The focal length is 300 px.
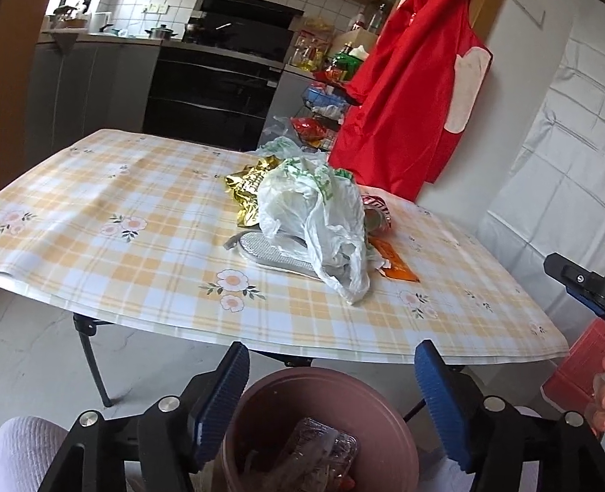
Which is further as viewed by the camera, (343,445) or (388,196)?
(388,196)

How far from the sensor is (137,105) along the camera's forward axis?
1754mm

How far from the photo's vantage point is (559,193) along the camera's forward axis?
71.5 cm

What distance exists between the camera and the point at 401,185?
85.1cm

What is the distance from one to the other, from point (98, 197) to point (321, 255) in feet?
1.182

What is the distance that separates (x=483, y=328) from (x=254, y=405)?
0.396m

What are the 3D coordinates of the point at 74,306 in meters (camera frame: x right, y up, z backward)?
(-0.238, -0.056, -0.239)

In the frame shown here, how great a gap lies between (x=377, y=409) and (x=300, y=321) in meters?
0.201

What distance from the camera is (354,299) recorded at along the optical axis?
0.380 m

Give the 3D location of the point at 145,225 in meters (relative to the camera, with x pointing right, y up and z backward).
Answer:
(-0.220, 0.032, -0.378)

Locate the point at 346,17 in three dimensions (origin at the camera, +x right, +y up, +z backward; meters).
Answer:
(0.321, 2.006, -2.036)

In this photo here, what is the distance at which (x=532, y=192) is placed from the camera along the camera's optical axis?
0.796 m

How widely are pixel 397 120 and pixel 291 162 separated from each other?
0.469m

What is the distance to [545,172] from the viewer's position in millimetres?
746

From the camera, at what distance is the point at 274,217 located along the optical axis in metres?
0.373

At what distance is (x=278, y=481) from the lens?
390 millimetres

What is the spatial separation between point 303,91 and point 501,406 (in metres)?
2.132

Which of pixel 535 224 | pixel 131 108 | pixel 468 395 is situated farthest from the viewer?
pixel 131 108

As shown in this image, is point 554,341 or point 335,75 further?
point 335,75

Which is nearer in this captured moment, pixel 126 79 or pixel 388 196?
pixel 388 196

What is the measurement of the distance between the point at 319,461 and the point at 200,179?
55.5cm

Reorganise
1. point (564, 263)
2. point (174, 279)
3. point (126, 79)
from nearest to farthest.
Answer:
1. point (564, 263)
2. point (174, 279)
3. point (126, 79)

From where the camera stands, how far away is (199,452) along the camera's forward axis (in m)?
0.063
